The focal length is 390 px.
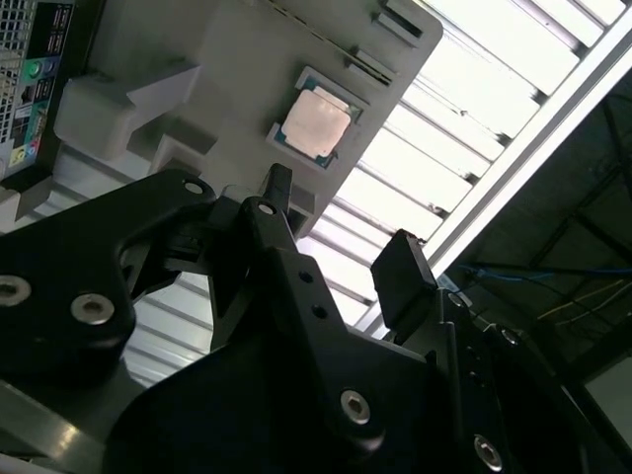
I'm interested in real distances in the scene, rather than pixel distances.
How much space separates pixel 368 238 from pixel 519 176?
0.141 metres

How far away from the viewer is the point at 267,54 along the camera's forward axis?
0.287 metres

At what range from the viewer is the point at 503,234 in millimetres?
1287

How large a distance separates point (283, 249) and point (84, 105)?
0.137 m

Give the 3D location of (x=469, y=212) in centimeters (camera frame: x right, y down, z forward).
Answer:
(14.1, -2.0, 35.4)

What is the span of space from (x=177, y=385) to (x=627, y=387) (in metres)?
1.438

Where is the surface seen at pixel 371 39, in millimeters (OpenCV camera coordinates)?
(41, -142, 280)

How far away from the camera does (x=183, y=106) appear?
1.003ft

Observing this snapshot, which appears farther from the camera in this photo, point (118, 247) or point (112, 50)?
point (112, 50)

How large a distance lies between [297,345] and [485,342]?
63mm

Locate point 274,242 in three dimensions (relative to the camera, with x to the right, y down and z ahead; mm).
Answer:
(-10, 2, 97)

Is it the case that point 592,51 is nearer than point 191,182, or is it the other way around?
point 191,182

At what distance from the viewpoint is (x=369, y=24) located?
10.87 inches

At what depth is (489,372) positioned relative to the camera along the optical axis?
0.089 m

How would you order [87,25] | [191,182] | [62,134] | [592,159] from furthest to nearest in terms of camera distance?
1. [592,159]
2. [87,25]
3. [62,134]
4. [191,182]

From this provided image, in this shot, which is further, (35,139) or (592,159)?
(592,159)

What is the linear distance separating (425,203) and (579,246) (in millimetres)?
1217

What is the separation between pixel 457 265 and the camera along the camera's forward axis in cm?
132.0

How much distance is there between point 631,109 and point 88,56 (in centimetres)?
135.1

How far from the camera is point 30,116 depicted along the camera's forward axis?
0.916ft

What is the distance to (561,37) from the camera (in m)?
0.285

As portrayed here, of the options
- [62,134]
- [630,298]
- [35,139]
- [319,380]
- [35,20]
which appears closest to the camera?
[319,380]

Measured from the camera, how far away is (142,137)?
0.318 m
